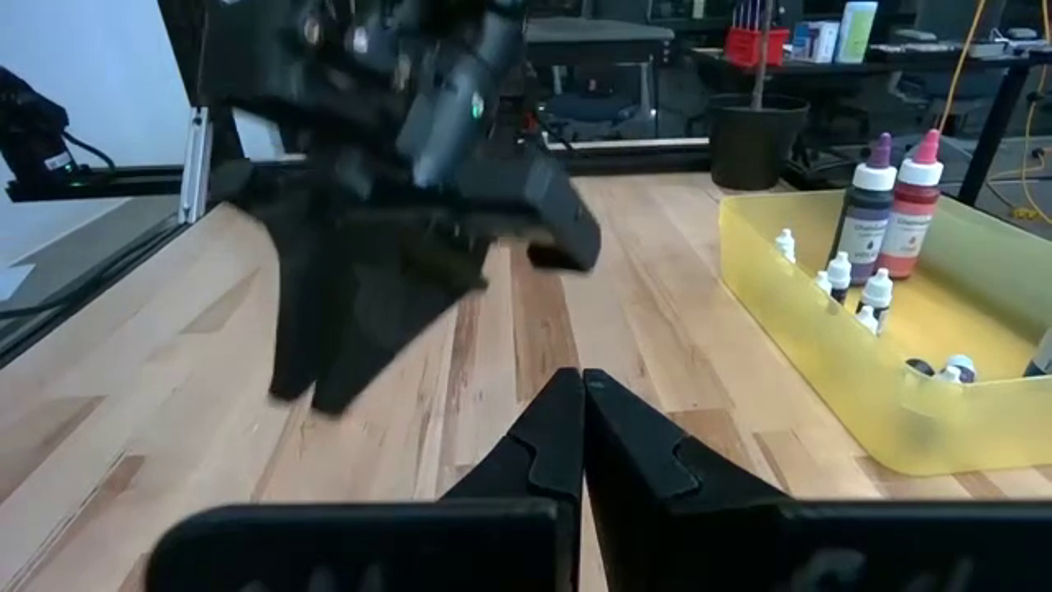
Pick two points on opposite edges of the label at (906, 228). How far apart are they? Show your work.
True size ≈ 3.5 cm
Edge pixels: (900, 255), (911, 213)
Size in pixels = √((911 − 900)² + (255 − 213)²) = 43 px
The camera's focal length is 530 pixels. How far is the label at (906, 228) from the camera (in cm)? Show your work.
Depth = focal length × true size / size in pixels = 530 × 3.5 / 43 = 43.1 cm
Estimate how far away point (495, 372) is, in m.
0.36
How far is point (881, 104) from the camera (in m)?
3.13
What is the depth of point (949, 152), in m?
3.07
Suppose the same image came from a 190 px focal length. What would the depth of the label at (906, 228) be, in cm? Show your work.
Depth = focal length × true size / size in pixels = 190 × 3.5 / 43 = 15.5 cm
